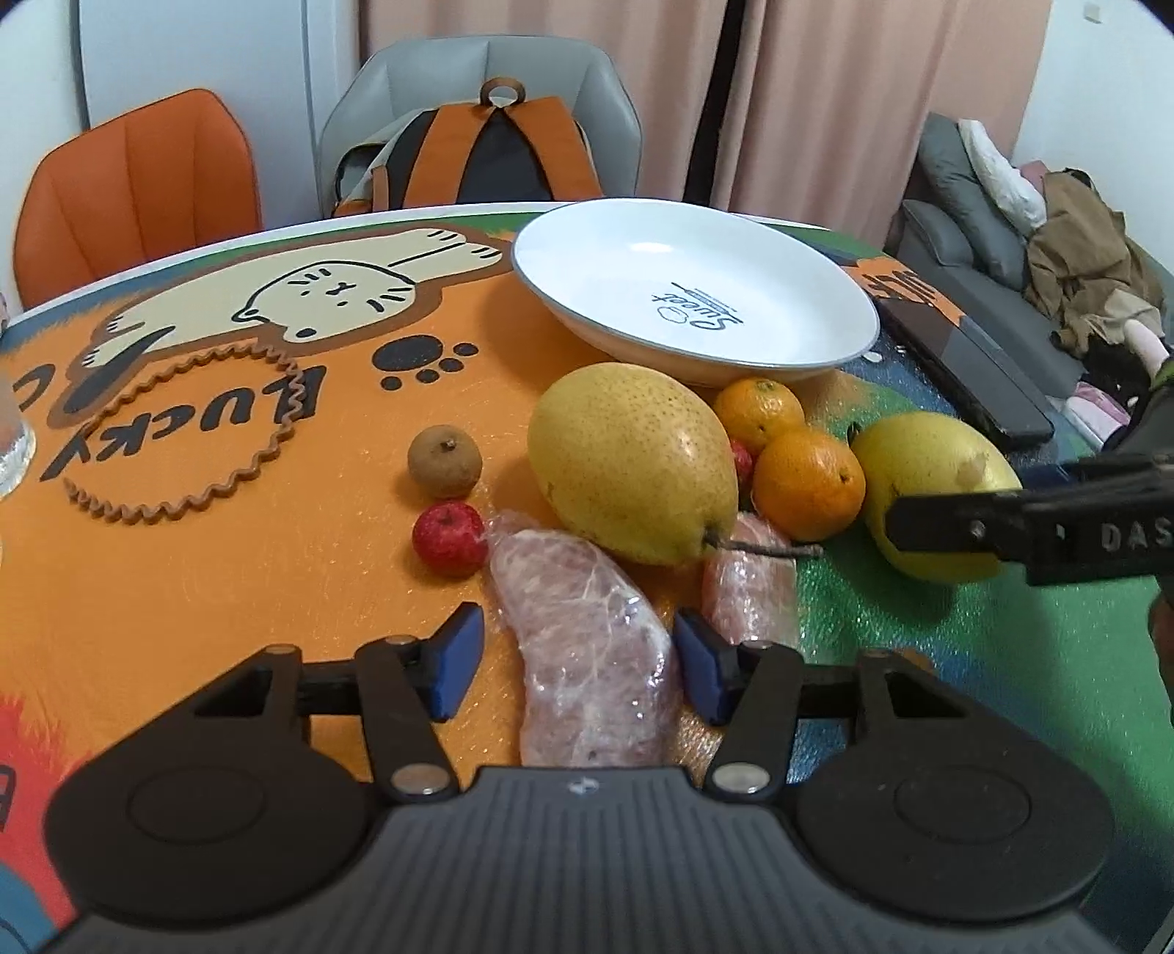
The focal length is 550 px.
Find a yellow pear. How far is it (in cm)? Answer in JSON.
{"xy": [629, 455], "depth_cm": 15.3}
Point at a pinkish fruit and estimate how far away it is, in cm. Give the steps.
Pixel: (450, 541)
Edges: (450, 501), (450, 576)
Size in pixels = 576 - 501 = 75 px
Physical size ~ 2.5 cm
Depth = focal length * physical size / size in pixels = 550 * 2.5 / 75 = 18.3 cm
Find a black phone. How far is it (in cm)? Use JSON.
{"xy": [996, 398], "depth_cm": 27.7}
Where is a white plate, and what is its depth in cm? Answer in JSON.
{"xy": [695, 293], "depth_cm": 32.0}
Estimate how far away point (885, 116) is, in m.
1.324
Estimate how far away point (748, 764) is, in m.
0.063
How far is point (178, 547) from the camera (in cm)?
17.4
